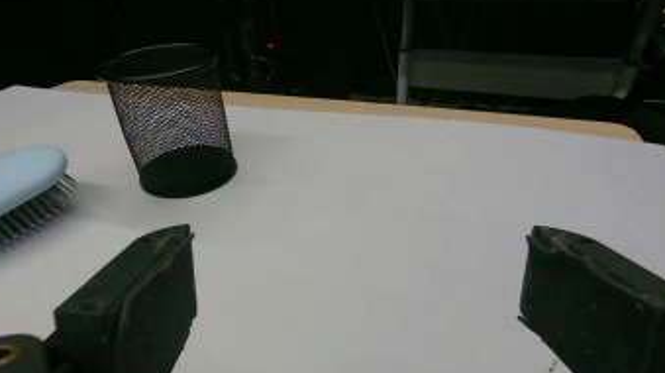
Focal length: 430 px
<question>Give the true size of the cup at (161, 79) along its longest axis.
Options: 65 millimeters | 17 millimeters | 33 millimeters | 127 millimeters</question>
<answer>127 millimeters</answer>
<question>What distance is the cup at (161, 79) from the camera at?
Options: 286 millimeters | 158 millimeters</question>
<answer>286 millimeters</answer>
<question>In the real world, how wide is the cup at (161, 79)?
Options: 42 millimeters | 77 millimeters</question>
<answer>77 millimeters</answer>
